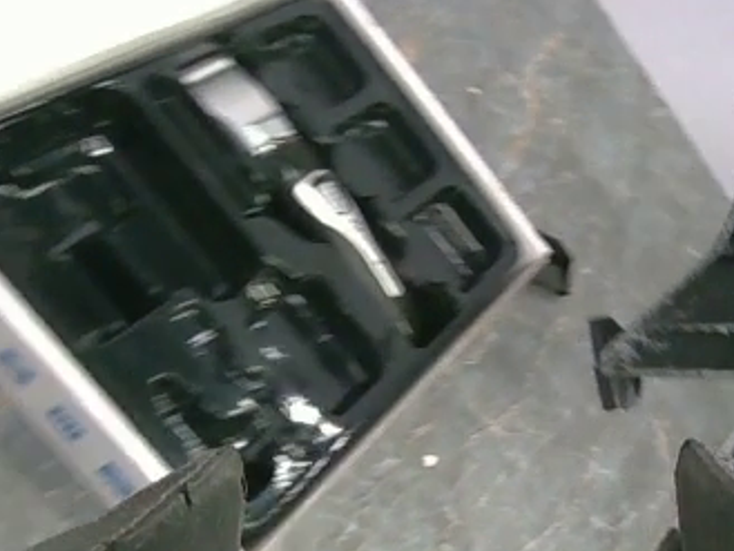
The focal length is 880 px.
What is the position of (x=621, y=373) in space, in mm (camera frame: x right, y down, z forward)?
(128, 49, 428)

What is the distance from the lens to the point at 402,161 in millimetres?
509

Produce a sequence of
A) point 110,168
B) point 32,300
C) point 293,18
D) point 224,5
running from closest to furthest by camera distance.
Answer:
point 32,300, point 110,168, point 224,5, point 293,18

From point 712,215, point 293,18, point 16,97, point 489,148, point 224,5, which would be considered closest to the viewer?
point 16,97

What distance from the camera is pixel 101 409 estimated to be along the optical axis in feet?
1.103

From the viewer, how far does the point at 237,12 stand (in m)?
0.471

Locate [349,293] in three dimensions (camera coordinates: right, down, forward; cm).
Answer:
(-0.8, 0.9, 43.3)

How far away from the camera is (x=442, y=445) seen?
0.493 metres

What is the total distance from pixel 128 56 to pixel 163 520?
1.152ft

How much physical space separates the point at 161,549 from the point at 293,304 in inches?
12.37

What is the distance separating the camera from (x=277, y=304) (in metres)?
0.417

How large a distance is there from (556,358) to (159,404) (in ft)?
0.986

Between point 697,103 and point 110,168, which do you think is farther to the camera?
point 697,103

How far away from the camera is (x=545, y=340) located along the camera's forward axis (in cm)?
57.5

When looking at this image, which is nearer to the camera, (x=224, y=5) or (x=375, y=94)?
(x=224, y=5)

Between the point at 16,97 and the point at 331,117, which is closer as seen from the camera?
the point at 16,97

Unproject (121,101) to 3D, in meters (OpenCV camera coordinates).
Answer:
(-0.109, -0.078, 0.417)

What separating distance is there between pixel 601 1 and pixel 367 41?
0.375 metres

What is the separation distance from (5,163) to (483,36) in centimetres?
39.3

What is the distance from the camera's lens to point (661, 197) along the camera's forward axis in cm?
72.4

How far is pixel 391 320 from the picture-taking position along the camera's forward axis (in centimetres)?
44.5

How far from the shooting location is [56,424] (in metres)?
0.363

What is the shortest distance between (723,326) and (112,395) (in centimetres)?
27.3
